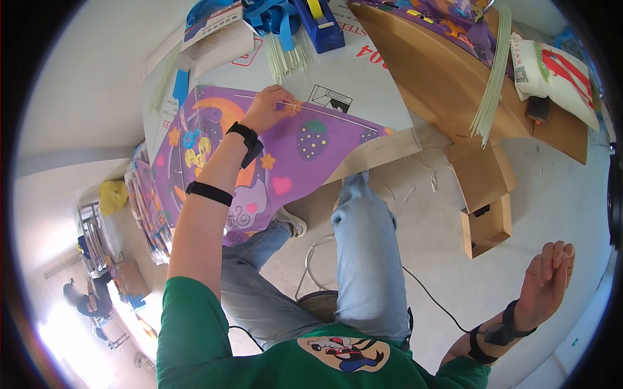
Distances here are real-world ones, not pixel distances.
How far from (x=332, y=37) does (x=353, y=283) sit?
0.53 metres

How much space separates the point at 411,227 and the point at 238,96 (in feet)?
2.85

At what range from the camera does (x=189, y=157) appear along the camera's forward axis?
1.560ft

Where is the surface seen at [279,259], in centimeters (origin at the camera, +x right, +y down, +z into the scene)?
(-19.8, 30.5, 97.2)

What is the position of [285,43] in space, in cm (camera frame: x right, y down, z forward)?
(-8.1, -37.9, 37.2)

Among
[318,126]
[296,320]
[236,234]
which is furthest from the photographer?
[236,234]

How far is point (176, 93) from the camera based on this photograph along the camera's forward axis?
0.45m

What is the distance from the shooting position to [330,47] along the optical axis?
14.13 inches

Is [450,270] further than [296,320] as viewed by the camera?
Yes

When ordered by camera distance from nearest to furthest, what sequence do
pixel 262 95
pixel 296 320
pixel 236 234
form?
pixel 262 95
pixel 296 320
pixel 236 234

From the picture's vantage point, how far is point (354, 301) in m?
0.39

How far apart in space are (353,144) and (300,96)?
0.532 feet

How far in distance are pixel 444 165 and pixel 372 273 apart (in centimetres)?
70.2

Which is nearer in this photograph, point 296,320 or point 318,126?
point 318,126

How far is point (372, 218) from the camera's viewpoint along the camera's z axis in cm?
36.8

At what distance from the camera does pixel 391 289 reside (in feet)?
1.19

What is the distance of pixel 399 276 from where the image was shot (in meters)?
0.37

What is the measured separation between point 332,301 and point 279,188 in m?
0.36

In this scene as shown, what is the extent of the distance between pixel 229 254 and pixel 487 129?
0.77 m

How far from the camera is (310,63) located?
1.277 ft

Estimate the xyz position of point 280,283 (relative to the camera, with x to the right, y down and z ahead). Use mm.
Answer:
(-208, 464, 1014)

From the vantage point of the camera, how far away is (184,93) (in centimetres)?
44.2

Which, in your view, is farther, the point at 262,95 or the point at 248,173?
the point at 248,173
